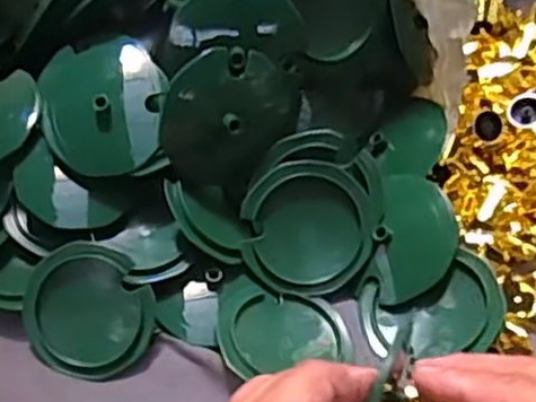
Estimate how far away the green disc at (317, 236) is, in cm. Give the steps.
Opposite edges: (308, 160), (308, 295)
Real size: about 7.8 cm
Size in the image = 295 - 160 = 135 px
Focal length: about 760 px
Distance = focal length * real size / size in the image = 760 * 7.8 / 135 = 43.9 cm
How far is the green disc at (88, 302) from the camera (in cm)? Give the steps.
Opposite edges: (89, 241), (90, 380)
Real size: about 7.9 cm
Size in the image = sqrt((90 - 89)^2 + (380 - 241)^2) = 139 px
Distance = focal length * real size / size in the image = 760 * 7.9 / 139 = 43.2 cm
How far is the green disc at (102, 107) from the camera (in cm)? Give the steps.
Opposite edges: (103, 42), (102, 178)
Real size: about 8.6 cm
Size in the image = sqrt((103 - 102)^2 + (178 - 42)^2) = 136 px
Distance = focal length * real size / size in the image = 760 * 8.6 / 136 = 48.1 cm
